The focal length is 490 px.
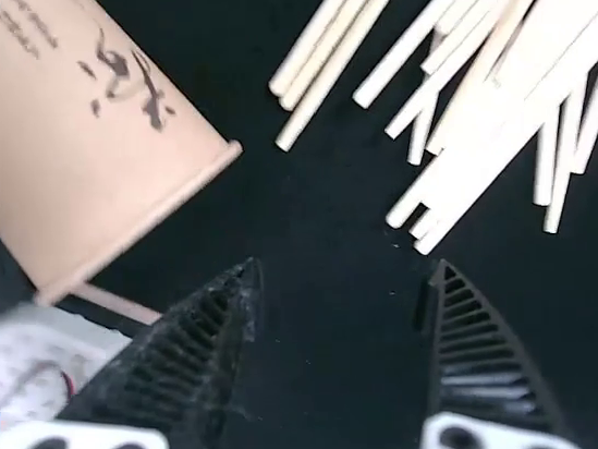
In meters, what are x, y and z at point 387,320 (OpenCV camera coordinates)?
(0.037, 0.041, 0.212)

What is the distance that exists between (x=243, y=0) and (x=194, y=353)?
0.117 m

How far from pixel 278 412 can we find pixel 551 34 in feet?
0.605

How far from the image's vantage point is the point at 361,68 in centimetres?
17.4

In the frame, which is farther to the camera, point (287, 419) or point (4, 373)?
point (287, 419)

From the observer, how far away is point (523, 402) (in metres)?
0.086

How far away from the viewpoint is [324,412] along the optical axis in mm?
223

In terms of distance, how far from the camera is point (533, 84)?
18.0 cm

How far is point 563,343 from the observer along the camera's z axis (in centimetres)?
22.7

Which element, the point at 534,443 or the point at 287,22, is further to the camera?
the point at 287,22

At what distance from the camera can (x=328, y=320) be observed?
208mm

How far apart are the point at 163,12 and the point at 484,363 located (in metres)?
0.140

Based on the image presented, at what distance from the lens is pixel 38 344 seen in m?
0.172

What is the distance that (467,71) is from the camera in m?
0.176

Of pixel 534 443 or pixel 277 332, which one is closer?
pixel 534 443

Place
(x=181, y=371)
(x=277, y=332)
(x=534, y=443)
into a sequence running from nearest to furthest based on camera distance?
(x=534, y=443), (x=181, y=371), (x=277, y=332)

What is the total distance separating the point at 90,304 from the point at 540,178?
18.1cm

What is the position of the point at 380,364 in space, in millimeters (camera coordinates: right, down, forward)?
(36, 61, 218)

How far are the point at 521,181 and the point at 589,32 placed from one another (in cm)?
5.7

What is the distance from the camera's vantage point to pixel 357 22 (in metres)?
0.165

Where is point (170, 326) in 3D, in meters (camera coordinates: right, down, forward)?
(-0.027, 0.022, 0.106)

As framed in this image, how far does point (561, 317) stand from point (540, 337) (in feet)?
0.041

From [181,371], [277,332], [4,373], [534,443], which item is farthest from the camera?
[277,332]
